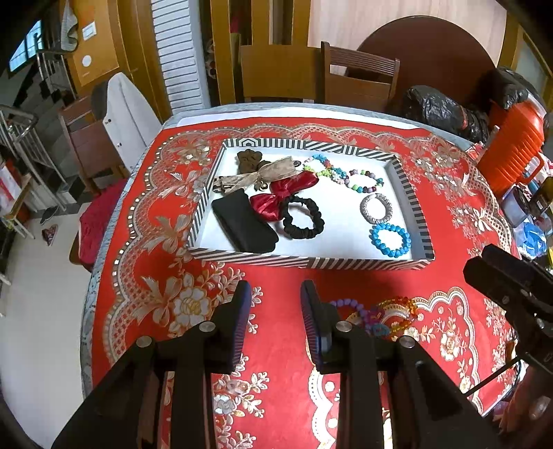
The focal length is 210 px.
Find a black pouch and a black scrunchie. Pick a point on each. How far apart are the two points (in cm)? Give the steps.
Black pouch: pixel (244, 225), depth ≈ 25.9 cm
Black scrunchie: pixel (302, 219), depth ≈ 30.5 cm
Gap in the image plane ≈ 7.8 cm
Depth gap = 30.5 - 25.9 = 4.6 cm
Distance = √(gap in the image plane² + depth gap²) = √(7.8² + 4.6²) = 9.1 cm
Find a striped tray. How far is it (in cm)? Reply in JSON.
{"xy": [311, 263], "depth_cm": 24.5}
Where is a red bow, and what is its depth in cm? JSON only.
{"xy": [277, 204], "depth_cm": 29.4}
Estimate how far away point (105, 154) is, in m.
0.680
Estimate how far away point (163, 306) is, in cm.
23.2
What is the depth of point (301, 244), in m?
0.284
